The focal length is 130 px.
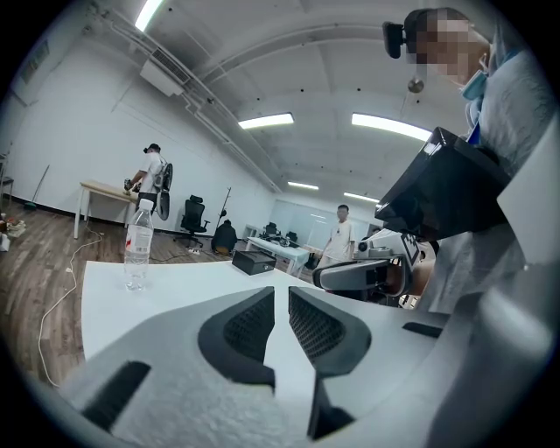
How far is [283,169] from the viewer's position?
17.309 ft

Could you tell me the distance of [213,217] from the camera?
144.52 inches

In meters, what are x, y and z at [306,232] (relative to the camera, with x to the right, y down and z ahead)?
(1.057, 0.363, 5.132)

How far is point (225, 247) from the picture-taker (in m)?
2.745

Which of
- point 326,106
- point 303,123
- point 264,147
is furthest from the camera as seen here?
point 264,147

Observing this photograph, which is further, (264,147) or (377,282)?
(264,147)

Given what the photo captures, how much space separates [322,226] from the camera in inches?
193.52

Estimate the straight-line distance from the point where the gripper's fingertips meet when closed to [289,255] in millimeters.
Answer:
1547

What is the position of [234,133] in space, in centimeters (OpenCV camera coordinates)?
(-117.7, -231.1, 291.4)

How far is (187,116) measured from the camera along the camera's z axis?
83.69 inches

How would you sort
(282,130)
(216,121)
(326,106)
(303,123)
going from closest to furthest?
(326,106), (216,121), (303,123), (282,130)

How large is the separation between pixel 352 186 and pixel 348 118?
298.3 centimetres

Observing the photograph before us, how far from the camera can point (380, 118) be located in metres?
1.179

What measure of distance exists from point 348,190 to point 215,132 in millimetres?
4767

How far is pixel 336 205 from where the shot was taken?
4827 millimetres

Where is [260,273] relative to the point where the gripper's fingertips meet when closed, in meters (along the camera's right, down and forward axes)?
(-0.110, 0.210, 0.550)

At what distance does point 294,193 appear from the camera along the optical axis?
18.377ft

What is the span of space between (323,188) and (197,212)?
451.3 cm

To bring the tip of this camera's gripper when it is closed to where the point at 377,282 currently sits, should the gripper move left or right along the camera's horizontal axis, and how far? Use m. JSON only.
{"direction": "right", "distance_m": 0.123}

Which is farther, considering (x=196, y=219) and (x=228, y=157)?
(x=228, y=157)

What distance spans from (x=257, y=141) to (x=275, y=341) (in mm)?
4775

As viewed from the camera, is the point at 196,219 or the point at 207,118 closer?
the point at 207,118

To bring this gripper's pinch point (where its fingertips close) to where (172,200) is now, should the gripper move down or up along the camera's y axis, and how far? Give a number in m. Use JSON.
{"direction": "up", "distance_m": 0.568}

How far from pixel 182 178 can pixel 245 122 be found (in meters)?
1.900

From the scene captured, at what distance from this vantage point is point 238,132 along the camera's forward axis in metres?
3.005

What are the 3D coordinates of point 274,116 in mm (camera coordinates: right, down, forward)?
(-91, -1742, 1816)

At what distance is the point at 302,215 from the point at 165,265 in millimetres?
5139
